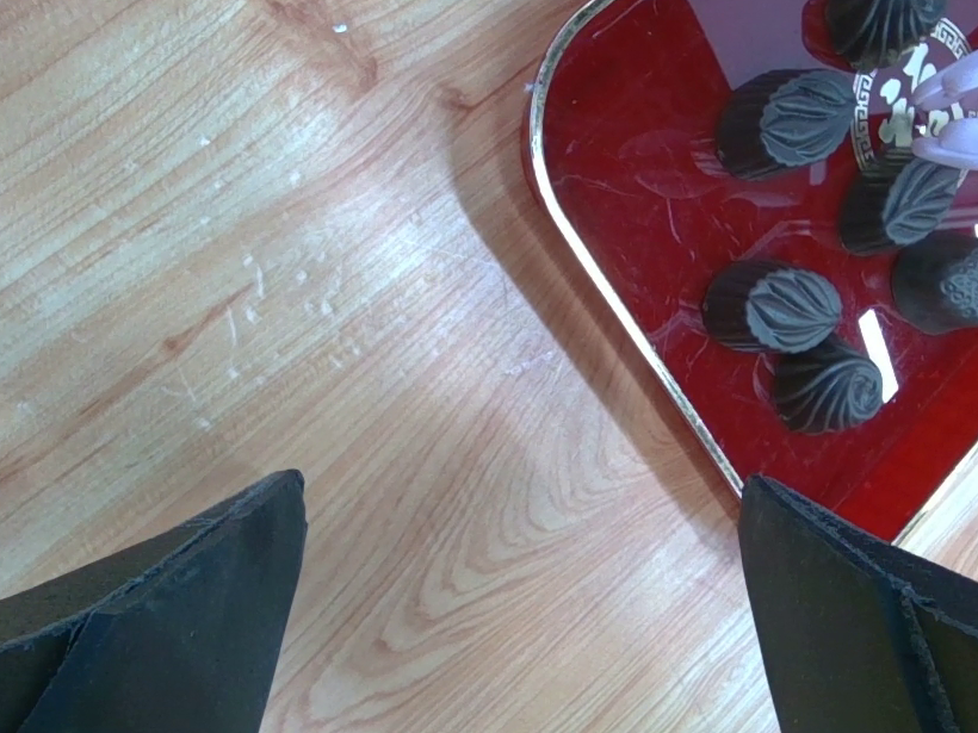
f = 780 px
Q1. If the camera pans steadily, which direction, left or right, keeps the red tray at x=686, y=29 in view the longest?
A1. right

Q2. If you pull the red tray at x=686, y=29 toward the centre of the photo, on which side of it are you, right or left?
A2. left

